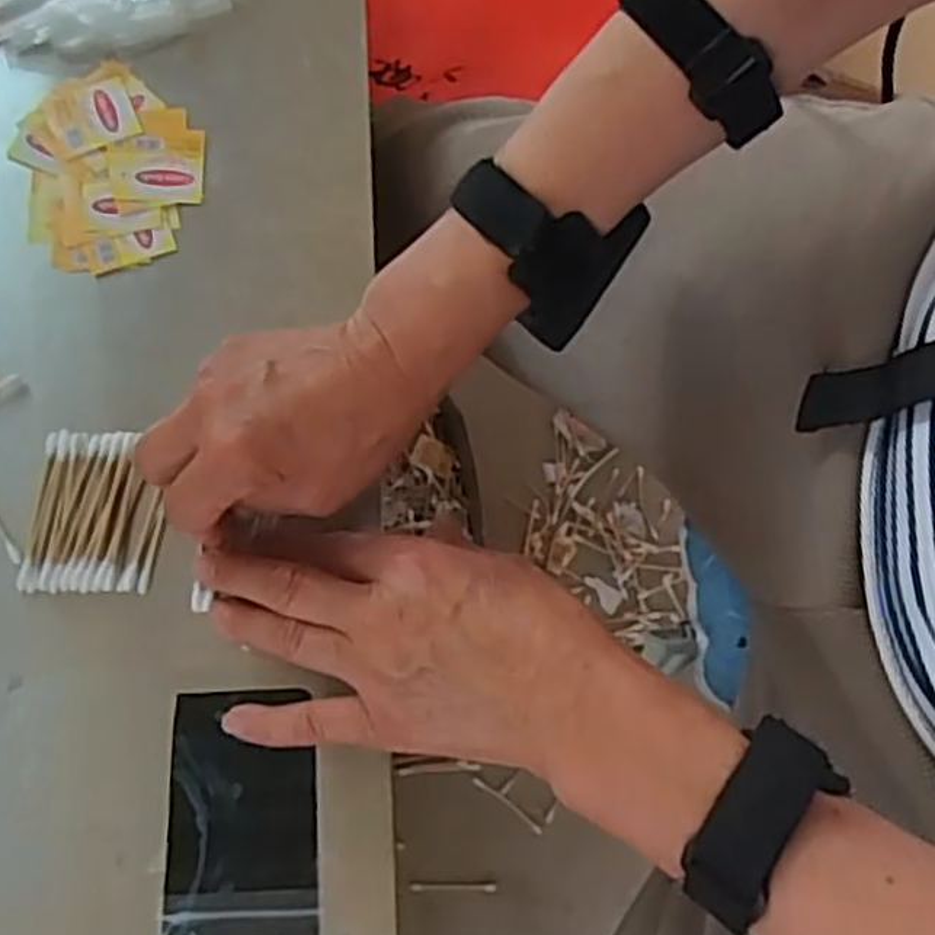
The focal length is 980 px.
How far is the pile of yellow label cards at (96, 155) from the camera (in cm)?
50.5
